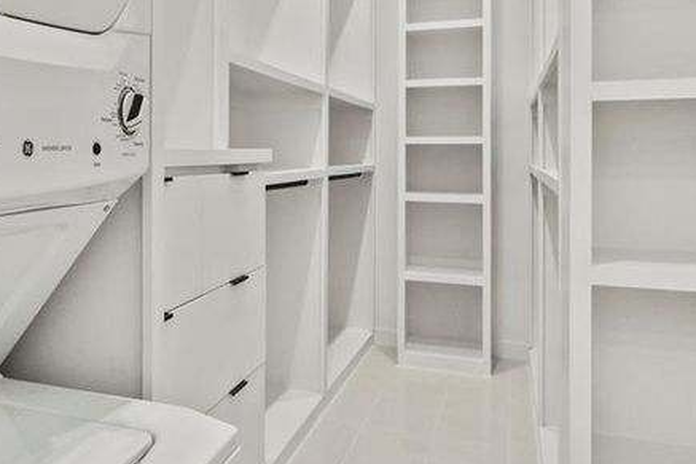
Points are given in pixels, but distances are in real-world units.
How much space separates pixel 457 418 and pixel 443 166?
1.25m

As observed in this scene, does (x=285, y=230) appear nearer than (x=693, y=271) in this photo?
No

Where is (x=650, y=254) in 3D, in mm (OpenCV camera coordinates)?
(597, 31, 1403)

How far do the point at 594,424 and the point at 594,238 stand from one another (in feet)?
1.31

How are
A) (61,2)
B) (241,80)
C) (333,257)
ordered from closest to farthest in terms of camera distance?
(61,2) → (241,80) → (333,257)

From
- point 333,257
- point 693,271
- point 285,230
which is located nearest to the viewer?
point 693,271

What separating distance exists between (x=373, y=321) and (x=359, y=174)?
33.4 inches

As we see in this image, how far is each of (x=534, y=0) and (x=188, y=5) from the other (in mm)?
1702

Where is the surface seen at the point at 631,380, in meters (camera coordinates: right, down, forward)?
(0.57, 0.29, 1.46)

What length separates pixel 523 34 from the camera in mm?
3124

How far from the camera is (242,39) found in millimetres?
2444

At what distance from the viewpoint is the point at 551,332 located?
2.16 meters

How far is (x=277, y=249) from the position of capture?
99.8 inches

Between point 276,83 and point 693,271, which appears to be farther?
point 276,83

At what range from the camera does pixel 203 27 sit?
5.21 feet

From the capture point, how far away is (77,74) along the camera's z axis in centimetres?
70

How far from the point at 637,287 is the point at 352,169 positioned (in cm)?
167

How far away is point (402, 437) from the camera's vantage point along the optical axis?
2385 mm

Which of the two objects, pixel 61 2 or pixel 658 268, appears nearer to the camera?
pixel 61 2

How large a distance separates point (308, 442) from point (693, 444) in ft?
3.98

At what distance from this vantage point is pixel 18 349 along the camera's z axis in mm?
971

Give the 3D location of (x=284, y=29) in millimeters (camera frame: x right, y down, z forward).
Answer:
(-267, -835, 2464)

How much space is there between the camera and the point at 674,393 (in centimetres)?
145
